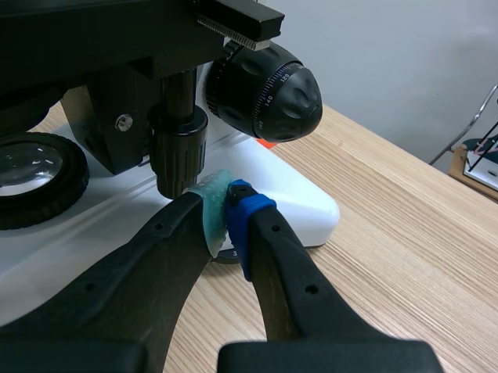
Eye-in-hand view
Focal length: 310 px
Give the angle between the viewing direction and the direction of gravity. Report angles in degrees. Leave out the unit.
45
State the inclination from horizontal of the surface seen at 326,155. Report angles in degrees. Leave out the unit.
0
